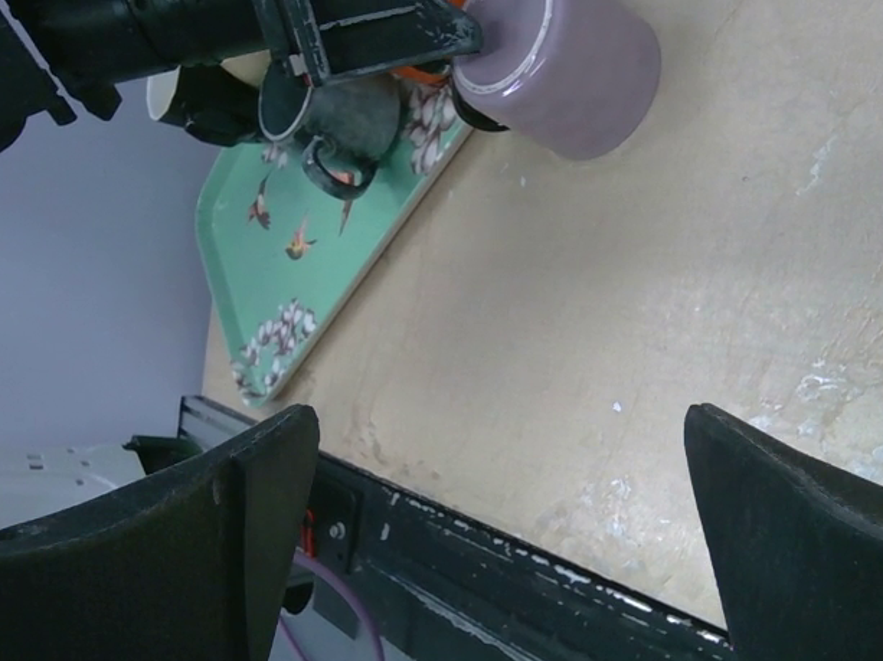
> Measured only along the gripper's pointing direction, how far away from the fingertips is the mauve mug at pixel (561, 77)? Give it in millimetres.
The mauve mug at pixel (561, 77) is 219 mm ahead.
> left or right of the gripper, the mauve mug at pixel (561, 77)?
Looks like right.
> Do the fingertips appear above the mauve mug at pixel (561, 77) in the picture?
No.
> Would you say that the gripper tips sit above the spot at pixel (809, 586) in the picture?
Yes.
